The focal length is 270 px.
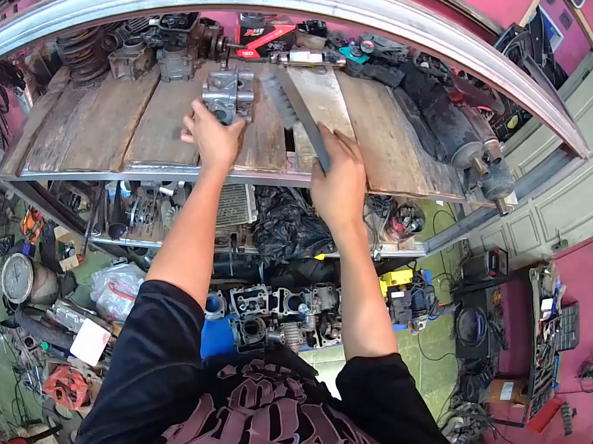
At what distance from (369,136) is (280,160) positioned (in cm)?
25.2

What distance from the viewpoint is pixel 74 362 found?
2.389 feet

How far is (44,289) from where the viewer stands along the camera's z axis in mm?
1021

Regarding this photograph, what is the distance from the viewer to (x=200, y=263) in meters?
0.35

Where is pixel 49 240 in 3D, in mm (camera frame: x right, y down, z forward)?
(-1658, 135, 1215)

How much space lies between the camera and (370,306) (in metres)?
0.36

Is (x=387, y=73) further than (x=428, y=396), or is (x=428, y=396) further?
(x=428, y=396)

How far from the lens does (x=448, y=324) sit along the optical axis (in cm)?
160.3

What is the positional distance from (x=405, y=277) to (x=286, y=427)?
93.1cm

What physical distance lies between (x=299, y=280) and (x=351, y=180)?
42.03 inches

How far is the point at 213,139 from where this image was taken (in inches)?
16.86

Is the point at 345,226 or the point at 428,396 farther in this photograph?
the point at 428,396

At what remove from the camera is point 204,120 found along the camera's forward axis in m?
0.43

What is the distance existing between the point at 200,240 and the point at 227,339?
647 mm

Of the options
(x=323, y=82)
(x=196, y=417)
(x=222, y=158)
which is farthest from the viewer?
(x=323, y=82)

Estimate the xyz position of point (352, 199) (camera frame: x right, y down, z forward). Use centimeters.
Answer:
(7.6, -3.0, 35.2)

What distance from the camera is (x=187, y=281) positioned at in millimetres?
315

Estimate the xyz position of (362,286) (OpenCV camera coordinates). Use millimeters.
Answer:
(96, 91, 363)

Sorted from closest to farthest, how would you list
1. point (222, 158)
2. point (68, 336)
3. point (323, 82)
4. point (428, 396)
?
point (222, 158), point (323, 82), point (68, 336), point (428, 396)

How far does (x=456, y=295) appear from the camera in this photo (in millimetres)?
1656

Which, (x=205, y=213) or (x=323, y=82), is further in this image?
(x=323, y=82)

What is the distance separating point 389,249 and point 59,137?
1.29 meters

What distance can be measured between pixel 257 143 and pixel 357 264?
0.33 m
